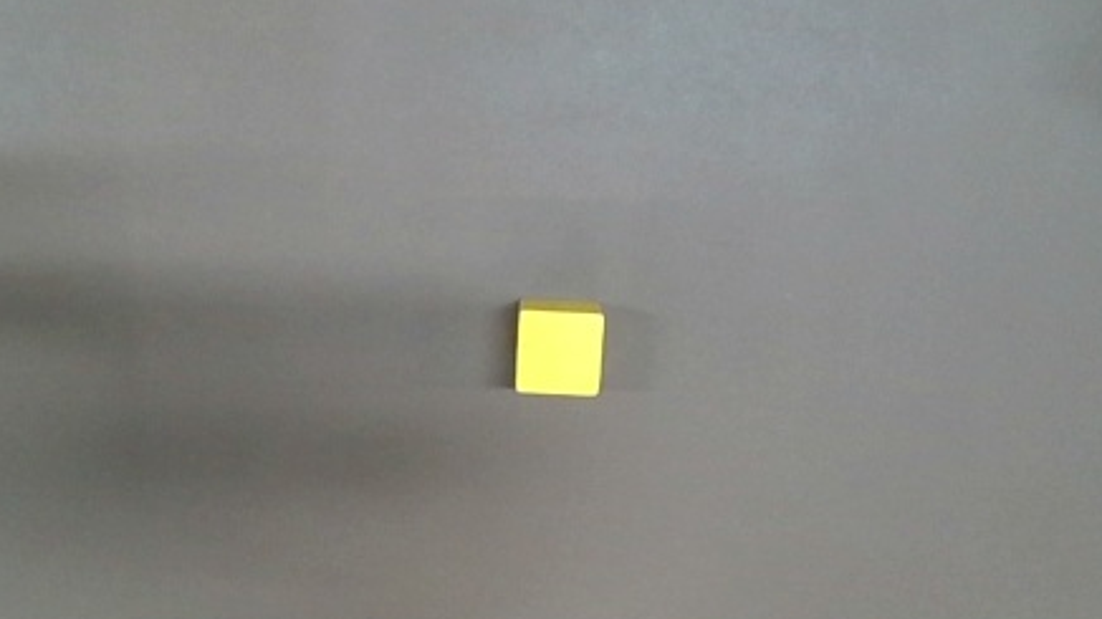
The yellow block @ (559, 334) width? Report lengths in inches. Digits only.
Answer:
1.9
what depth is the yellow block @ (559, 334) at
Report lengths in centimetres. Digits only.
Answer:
56.7
